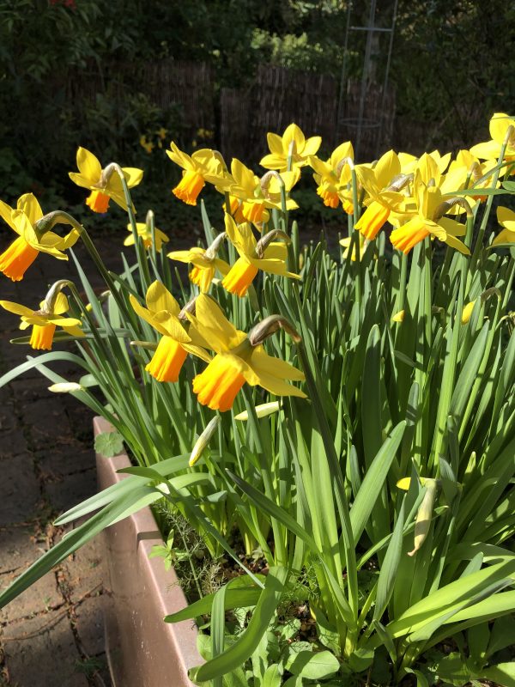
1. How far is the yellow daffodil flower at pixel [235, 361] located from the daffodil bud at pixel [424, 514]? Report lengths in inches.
6.3 inches
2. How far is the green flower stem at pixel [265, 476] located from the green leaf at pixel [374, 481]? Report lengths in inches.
3.0 inches
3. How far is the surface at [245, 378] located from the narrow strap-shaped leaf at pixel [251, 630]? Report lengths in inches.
6.0 inches
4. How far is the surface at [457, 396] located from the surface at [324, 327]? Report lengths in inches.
5.4 inches
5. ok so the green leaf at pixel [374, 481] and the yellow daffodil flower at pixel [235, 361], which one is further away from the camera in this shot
The green leaf
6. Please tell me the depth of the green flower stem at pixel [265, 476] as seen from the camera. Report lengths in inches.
24.7 inches
